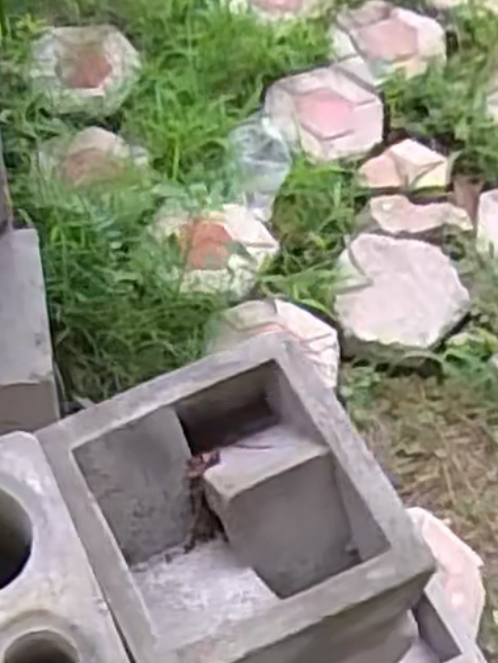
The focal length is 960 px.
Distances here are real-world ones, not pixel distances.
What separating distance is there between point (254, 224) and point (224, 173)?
4.53 inches

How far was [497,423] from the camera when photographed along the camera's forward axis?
4.624ft

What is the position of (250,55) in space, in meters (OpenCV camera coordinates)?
(-0.005, -0.434, 1.651)

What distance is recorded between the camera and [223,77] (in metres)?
1.606

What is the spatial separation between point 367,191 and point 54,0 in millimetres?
597

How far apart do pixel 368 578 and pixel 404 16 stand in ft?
4.424

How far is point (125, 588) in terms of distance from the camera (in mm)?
574

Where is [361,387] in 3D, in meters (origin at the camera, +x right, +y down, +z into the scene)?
(0.156, 0.084, 1.406)

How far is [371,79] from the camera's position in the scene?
1.698 metres

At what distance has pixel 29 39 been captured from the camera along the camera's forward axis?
4.889 feet

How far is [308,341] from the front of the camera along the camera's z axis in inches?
55.70

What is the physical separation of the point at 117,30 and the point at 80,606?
129.1 centimetres

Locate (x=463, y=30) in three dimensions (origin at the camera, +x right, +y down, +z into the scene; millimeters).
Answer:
(340, -479, 1743)

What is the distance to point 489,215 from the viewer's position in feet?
5.197

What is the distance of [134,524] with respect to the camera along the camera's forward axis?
0.649 meters

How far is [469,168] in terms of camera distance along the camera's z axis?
1621mm
